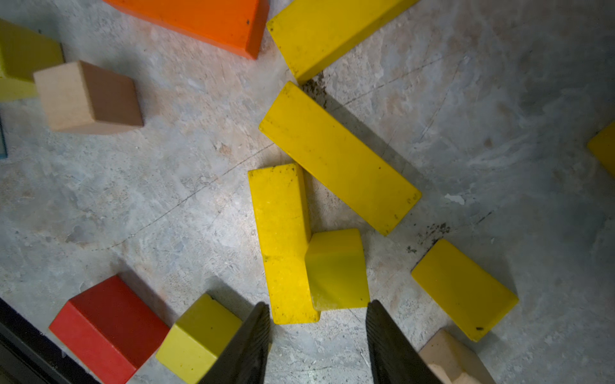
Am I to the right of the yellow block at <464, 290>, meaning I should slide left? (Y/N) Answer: N
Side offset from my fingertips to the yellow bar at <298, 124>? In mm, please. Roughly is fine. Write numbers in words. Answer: left by eight millimetres
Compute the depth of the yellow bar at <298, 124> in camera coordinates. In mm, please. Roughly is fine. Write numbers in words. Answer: one hundred thirteen millimetres
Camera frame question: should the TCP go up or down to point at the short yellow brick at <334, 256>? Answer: up
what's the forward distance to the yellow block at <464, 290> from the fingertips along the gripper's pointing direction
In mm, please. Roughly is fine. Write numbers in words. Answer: eighteen millimetres
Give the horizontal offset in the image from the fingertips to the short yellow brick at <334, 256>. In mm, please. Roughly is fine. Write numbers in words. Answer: right by eleven millimetres
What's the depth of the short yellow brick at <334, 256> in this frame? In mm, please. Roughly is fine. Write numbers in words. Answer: one hundred nine millimetres
